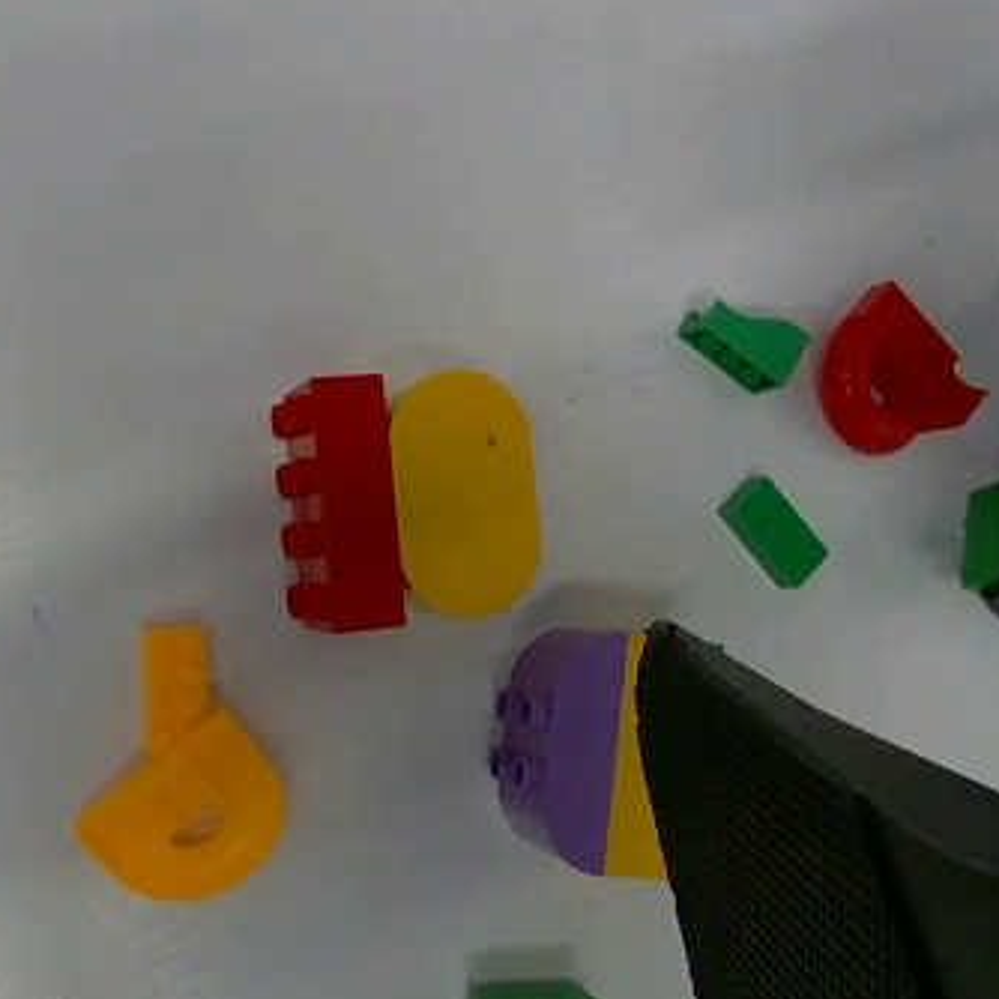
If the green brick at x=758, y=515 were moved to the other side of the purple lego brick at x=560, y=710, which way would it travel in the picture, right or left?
left
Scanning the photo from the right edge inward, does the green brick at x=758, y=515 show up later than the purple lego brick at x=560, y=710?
no
